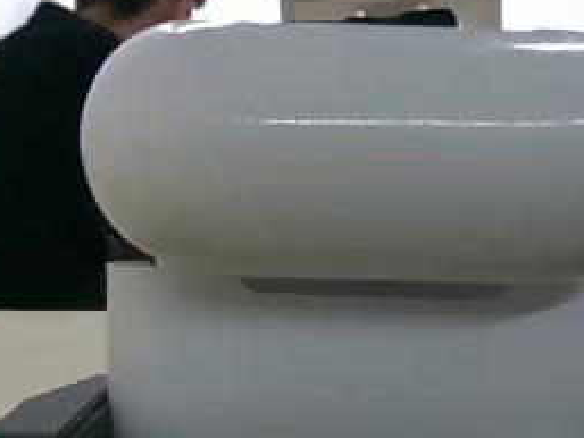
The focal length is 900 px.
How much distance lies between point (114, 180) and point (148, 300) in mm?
13

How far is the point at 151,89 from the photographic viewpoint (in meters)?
0.08

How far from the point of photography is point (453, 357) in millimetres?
82

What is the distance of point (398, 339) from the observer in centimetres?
8.3

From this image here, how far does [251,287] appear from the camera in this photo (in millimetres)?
84

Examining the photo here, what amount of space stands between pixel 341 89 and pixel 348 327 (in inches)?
0.85

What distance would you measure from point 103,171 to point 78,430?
0.078 ft

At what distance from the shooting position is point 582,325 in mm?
84

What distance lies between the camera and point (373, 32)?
8.3 centimetres

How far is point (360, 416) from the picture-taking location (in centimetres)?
8.2

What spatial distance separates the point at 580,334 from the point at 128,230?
0.04 meters

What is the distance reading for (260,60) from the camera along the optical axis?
7.9cm

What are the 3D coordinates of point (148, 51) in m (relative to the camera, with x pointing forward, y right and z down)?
(0.082, -0.013, -0.015)

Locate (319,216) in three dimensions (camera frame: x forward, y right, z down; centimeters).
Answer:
(7.7, 0.2, 0.0)
